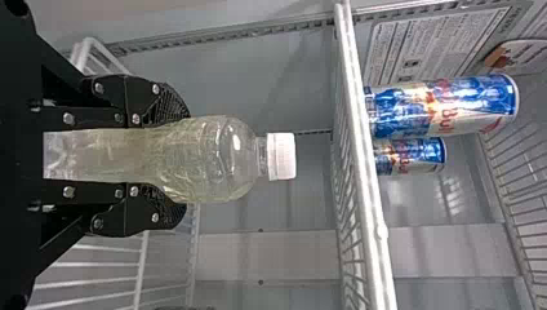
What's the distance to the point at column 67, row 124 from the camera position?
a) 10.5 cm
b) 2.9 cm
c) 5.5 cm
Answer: a
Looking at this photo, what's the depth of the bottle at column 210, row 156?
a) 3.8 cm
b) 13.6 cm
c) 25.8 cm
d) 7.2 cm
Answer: b
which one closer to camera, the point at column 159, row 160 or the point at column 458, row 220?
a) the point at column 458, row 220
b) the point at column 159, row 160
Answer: b
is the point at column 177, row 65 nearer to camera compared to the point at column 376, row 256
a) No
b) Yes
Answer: a
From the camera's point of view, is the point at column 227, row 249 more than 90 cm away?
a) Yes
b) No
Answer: b
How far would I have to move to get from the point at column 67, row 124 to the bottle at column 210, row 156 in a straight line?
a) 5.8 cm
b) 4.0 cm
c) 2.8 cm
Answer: a
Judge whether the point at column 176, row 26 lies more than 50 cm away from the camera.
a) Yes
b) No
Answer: b
